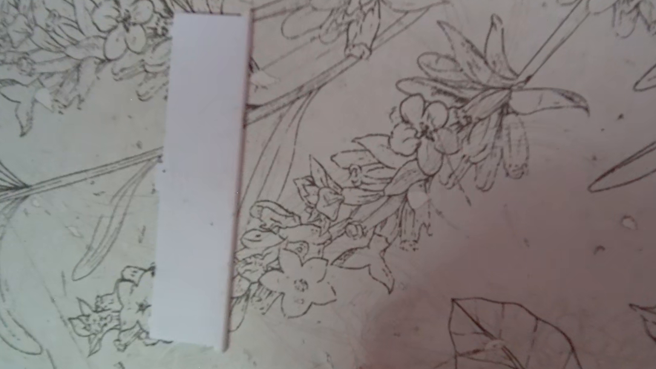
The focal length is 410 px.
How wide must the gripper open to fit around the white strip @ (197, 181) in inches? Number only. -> 1.0
